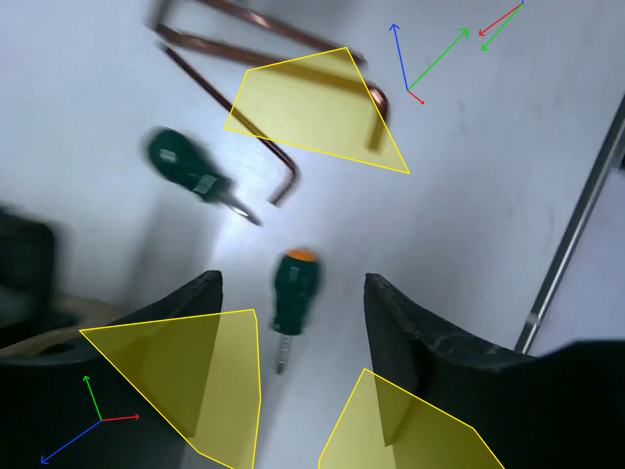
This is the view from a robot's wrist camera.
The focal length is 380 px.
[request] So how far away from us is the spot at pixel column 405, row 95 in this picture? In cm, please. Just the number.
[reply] 28.5
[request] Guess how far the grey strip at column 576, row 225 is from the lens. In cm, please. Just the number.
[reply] 28.4
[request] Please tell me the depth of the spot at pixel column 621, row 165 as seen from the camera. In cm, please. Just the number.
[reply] 27.9
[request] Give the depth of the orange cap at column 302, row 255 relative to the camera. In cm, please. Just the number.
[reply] 27.0
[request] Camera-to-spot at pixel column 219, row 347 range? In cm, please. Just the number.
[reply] 30.1
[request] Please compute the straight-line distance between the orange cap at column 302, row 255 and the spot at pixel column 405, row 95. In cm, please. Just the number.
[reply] 14.2
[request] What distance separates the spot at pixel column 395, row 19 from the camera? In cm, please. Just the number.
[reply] 28.2
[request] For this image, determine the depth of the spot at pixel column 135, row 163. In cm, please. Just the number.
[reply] 29.5
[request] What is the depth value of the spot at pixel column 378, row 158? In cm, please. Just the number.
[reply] 28.8
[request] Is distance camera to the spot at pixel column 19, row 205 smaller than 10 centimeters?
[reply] no
